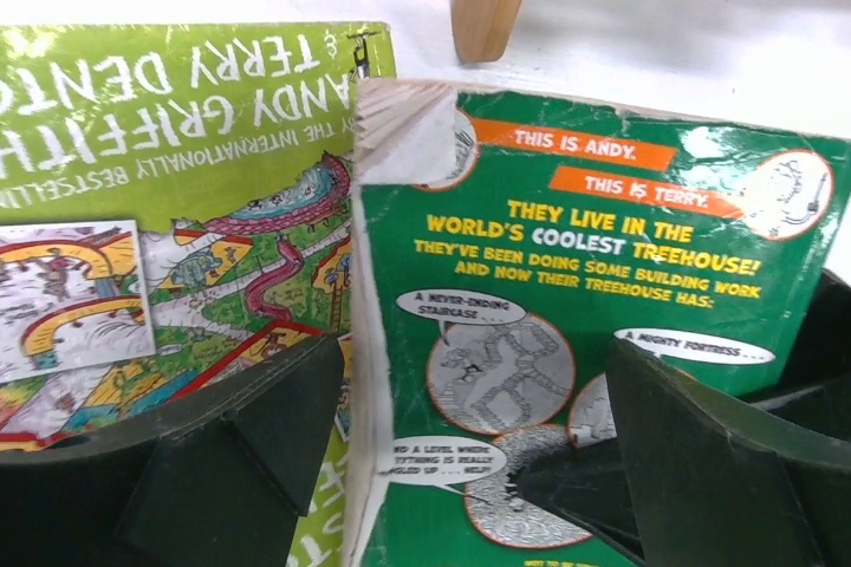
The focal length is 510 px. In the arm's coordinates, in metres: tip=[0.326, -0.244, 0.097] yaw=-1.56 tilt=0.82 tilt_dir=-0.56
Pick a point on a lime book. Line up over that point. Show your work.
Lime book: at (157, 177)
Going straight down, the gripper lands at: (471, 346)
Gap right in the picture ≈ -0.074 m
Gap up in the picture ≈ 0.048 m
Picture right, in the arm's axes = (cos(yaw), sin(yaw)) = (cos(-1.56), sin(-1.56)) = (0.011, -1.000)
Picture up, in the arm's axes = (-sin(yaw), cos(yaw)) = (1.000, 0.011)
Move = gap right × picture right + gap up × picture up = -0.074 × (0.011, -1.000) + 0.048 × (1.000, 0.011) = (0.047, 0.075) m
Goal = tip + move = (0.326, -0.244) + (0.047, 0.075) = (0.373, -0.169) m
Distance to move = √(0.047² + 0.075²) = 0.089 m
Lined up before the move (within 0.02 m)? 0.089 ≥ 0.02, so no
